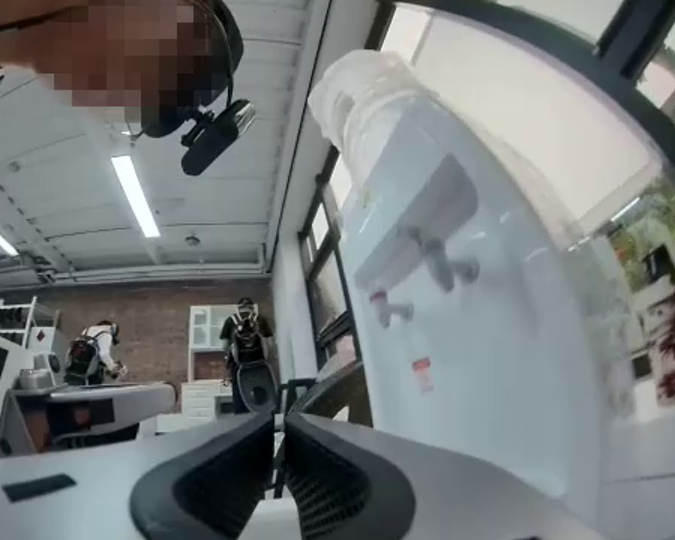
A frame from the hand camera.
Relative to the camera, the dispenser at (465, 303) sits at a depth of 9.2 in.
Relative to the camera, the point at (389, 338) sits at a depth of 13.4 in.
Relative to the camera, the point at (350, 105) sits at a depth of 18.3 in.
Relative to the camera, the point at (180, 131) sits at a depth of 68.5 in.
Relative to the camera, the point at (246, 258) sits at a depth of 148.0 in.
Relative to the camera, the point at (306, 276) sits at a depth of 108.3 in.
